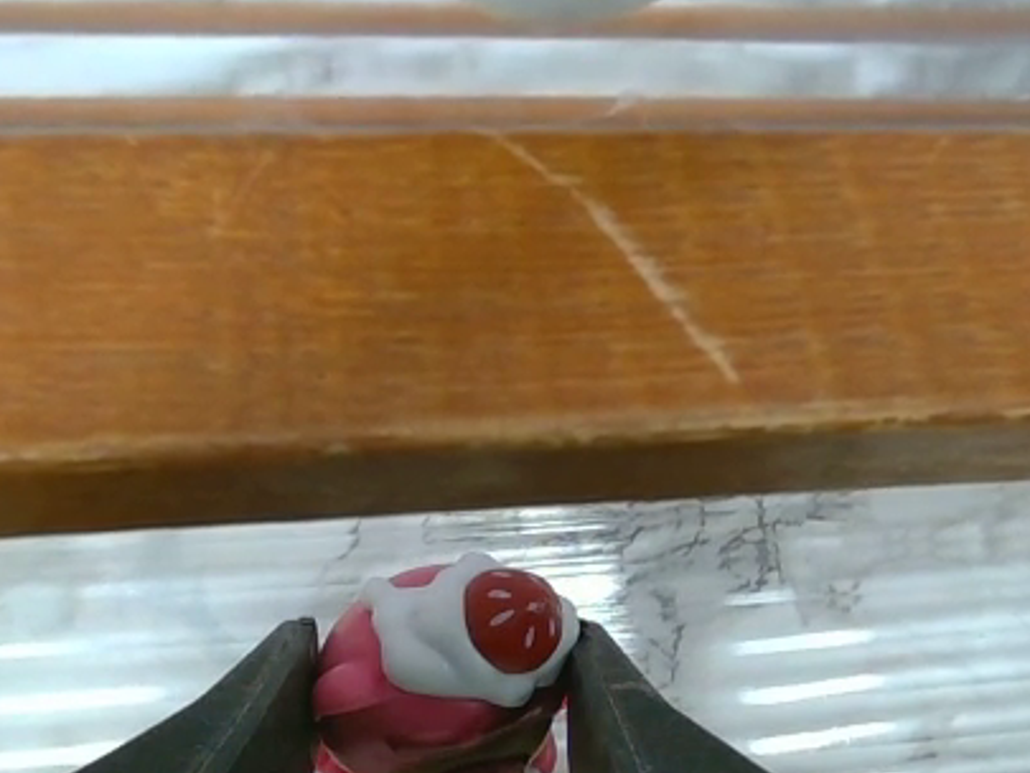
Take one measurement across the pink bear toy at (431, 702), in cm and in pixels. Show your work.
True span ≈ 3.1 cm
Edges: (318, 680), (550, 726)
Span in pixels = √((550 − 318)² + (726 − 680)²) = 237 px
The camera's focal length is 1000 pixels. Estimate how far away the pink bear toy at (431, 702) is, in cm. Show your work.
Distance from the camera = focal length × true span ÷ span in pixels = 1000 × 3.1 ÷ 237 = 13.1 cm
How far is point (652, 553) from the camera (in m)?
0.217
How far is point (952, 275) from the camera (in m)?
0.055
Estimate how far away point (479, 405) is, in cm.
4.9
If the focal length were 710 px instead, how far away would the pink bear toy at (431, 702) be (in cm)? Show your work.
Distance from the camera = focal length × true span ÷ span in pixels = 710 × 3.1 ÷ 237 = 9.3 cm
